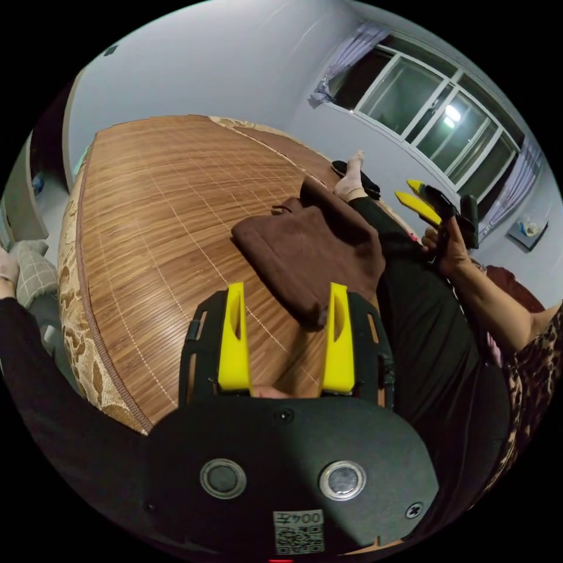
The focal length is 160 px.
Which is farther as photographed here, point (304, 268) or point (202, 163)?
point (202, 163)

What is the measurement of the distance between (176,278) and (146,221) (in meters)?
0.142

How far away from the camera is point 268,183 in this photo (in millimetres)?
468

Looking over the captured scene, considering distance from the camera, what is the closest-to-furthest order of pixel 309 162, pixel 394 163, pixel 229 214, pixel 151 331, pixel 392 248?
pixel 151 331 < pixel 229 214 < pixel 392 248 < pixel 309 162 < pixel 394 163

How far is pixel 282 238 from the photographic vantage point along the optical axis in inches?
11.89

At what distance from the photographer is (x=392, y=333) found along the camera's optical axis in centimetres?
31.3

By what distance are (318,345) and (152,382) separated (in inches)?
9.07

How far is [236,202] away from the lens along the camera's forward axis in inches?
13.80

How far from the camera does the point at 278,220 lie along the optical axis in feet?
0.989

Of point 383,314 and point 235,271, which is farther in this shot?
point 383,314

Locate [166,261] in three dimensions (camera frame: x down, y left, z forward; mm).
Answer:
(-37, 177, 209)

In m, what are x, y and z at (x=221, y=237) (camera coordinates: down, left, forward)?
(-0.088, 0.113, 0.280)

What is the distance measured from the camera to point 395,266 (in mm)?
384

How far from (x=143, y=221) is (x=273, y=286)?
26.7cm

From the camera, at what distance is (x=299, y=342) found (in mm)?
237

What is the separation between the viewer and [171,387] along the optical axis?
13.6 cm

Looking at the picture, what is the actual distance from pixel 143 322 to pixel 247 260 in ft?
0.610

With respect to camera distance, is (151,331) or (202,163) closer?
(151,331)

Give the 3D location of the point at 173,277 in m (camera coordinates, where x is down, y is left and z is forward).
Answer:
(-0.012, 0.158, 0.203)

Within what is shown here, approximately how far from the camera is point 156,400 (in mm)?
120

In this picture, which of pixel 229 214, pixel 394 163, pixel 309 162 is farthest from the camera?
pixel 394 163

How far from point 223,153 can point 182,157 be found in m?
0.170

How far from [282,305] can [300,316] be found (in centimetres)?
3.4
